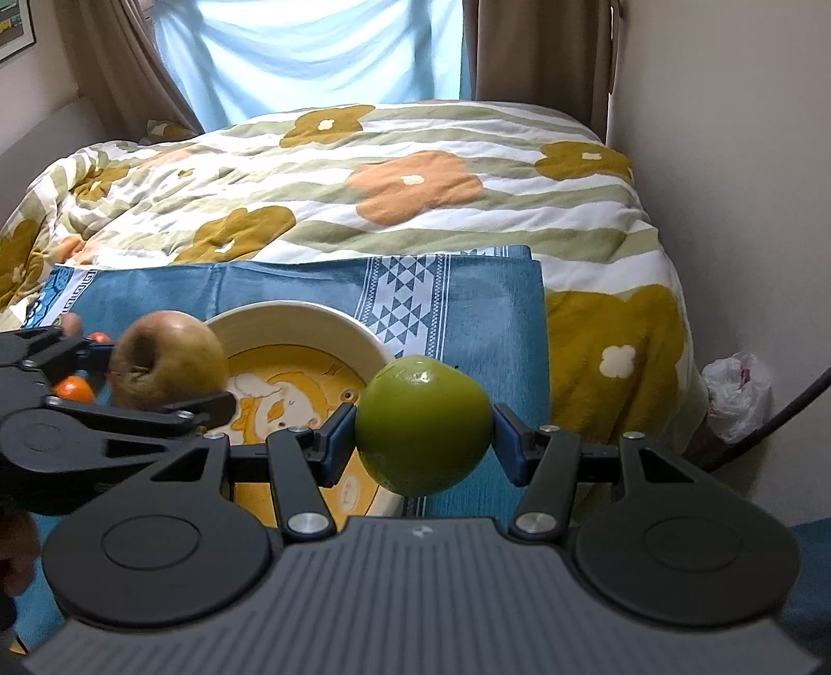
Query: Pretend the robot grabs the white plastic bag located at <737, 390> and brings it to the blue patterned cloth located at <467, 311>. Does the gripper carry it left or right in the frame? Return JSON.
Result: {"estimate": "left"}
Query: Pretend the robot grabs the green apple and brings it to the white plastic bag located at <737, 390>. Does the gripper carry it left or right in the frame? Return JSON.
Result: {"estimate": "right"}
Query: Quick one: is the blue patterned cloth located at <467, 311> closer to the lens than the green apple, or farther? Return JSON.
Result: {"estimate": "farther"}
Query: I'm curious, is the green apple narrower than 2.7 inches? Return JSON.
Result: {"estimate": true}
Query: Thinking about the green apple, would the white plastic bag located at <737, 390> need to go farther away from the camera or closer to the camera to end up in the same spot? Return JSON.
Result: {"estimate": "closer"}
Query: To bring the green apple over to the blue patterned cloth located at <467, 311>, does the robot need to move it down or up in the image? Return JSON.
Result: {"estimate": "up"}
